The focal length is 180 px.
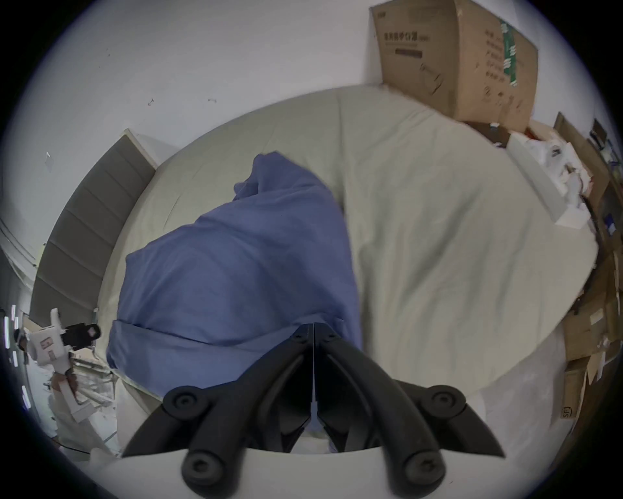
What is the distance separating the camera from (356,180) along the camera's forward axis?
1.007 ft

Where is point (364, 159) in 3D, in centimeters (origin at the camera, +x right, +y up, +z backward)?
(10.7, 18.3, -33.4)

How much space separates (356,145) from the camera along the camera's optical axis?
0.365 metres

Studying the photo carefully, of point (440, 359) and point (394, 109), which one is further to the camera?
point (394, 109)

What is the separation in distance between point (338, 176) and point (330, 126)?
242 millimetres

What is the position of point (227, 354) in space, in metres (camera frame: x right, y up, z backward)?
(-0.102, -0.127, -0.187)

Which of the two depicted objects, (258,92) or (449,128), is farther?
(258,92)

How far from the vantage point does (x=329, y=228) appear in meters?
0.209

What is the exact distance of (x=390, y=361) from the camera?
166 millimetres

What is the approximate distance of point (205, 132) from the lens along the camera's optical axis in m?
0.815

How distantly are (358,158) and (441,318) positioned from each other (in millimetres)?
318

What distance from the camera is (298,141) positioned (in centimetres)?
43.0

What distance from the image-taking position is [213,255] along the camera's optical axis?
24.5 cm

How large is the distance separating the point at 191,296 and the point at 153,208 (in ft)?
1.771

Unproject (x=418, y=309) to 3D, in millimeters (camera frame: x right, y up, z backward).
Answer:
(125, -70, -185)

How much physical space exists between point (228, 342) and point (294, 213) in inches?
7.17

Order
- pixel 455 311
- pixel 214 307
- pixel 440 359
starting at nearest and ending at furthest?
pixel 440 359 → pixel 455 311 → pixel 214 307

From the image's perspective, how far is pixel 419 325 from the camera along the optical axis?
17.6cm

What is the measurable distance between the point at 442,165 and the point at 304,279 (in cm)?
35.2

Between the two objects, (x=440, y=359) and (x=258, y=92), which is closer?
(x=440, y=359)

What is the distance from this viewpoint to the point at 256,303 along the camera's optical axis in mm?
205

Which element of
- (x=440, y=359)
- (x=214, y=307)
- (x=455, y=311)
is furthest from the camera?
(x=214, y=307)

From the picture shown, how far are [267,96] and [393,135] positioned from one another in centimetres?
76.8
